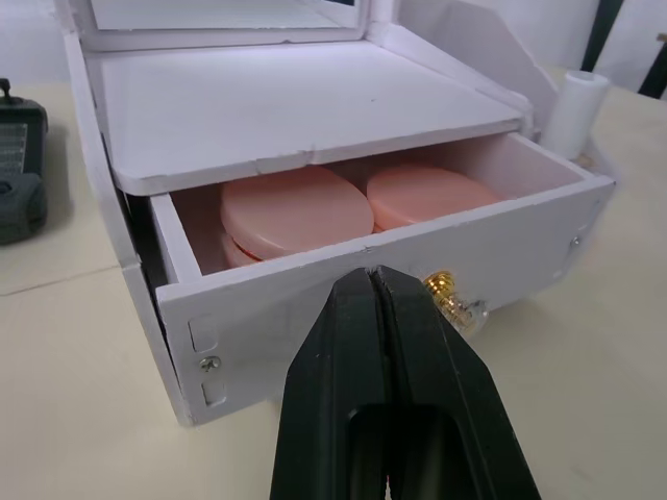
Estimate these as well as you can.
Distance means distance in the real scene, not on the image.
[request] Between pixel (466, 236) and pixel (470, 349), what's the distance?
[reply] Close to 0.053 m.
[request] Relative to the camera, is pixel (470, 349) nearer than pixel (247, 401)? Write 1 for yes and 0 for no.
[reply] 1
[request] From where this photo was taken, how far away is pixel (581, 195)?
[reply] 0.128 m from the camera.
